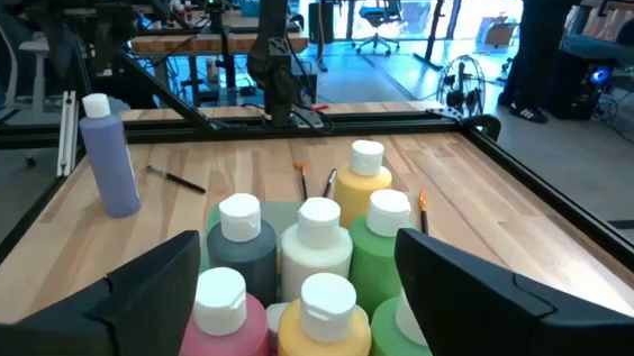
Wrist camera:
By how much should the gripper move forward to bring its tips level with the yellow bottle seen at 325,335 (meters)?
About 0.044 m.
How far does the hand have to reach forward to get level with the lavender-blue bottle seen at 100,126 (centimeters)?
About 33.2 cm.
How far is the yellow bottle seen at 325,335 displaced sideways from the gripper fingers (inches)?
0.6 in right.
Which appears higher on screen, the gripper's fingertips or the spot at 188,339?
The gripper's fingertips.
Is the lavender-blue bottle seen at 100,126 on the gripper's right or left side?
Left.
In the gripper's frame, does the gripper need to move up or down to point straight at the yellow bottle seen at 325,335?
Down.
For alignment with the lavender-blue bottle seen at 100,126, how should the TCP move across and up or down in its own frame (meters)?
0.215 m left, then 0.030 m down.
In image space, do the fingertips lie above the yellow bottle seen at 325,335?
Yes.
